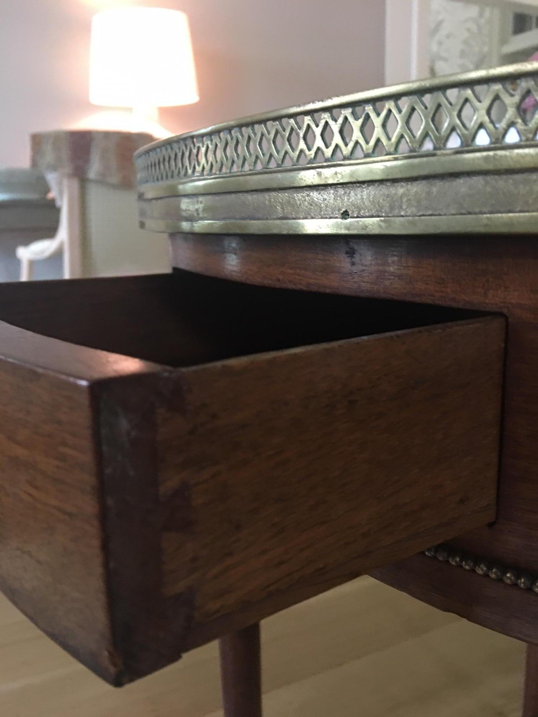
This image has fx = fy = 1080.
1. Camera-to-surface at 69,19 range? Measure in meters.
3.4 m
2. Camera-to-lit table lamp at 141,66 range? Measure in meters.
3.2 m
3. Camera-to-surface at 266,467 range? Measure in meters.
1.4 m
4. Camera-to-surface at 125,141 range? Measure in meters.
2.7 m
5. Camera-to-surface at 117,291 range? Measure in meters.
1.7 m
